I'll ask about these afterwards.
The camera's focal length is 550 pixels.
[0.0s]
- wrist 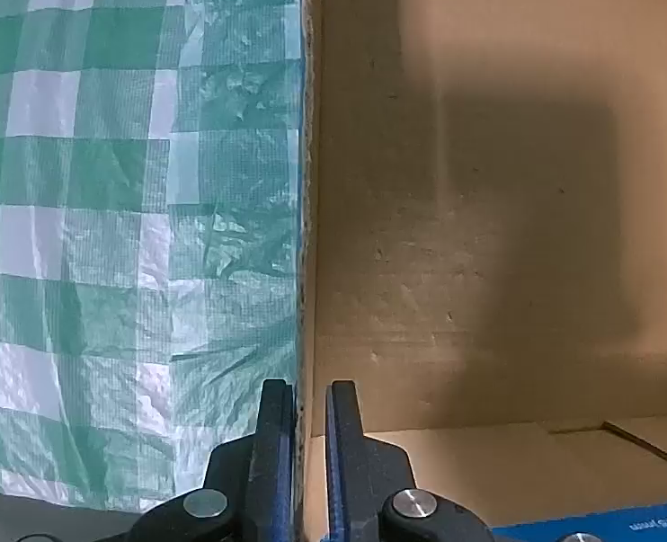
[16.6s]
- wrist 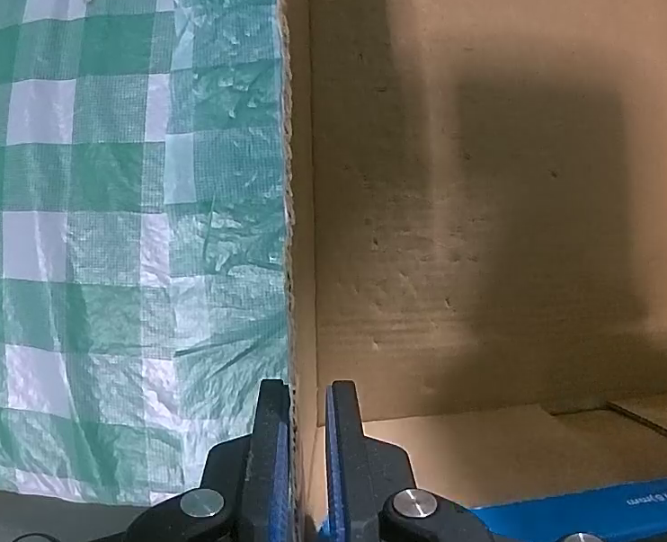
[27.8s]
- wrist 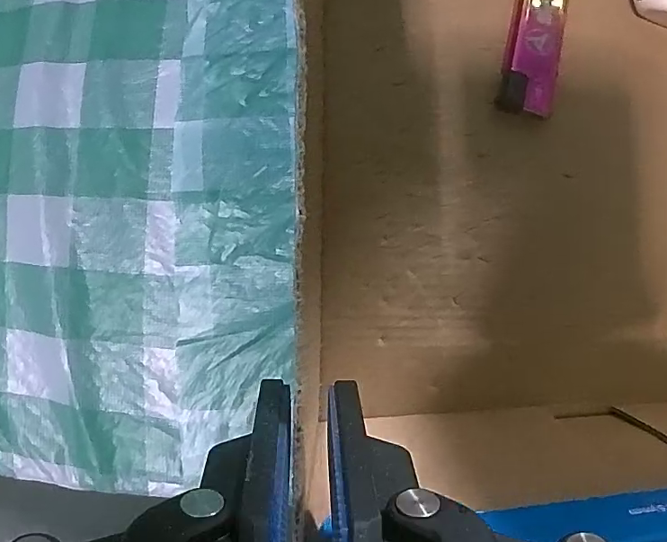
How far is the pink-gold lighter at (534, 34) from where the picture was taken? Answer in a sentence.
The camera is separated from the pink-gold lighter at (534, 34) by 198 millimeters.

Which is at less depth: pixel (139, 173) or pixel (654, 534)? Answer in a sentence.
Checking pixel (139, 173) against pixel (654, 534), the one with less depth is pixel (654, 534).

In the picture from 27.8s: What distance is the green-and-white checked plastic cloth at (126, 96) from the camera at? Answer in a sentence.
The distance between the lens and the green-and-white checked plastic cloth at (126, 96) is 209 millimeters.

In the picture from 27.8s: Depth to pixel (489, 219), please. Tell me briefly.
The depth at pixel (489, 219) is 210 millimeters.

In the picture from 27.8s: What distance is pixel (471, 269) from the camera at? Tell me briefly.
The range from the camera to pixel (471, 269) is 211 millimeters.

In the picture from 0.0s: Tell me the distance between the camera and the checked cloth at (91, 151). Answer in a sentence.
Relative to the camera, the checked cloth at (91, 151) sits at a depth of 204 millimeters.

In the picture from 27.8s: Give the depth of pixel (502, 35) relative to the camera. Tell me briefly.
Pixel (502, 35) lies at roughly 208 millimeters from the camera.

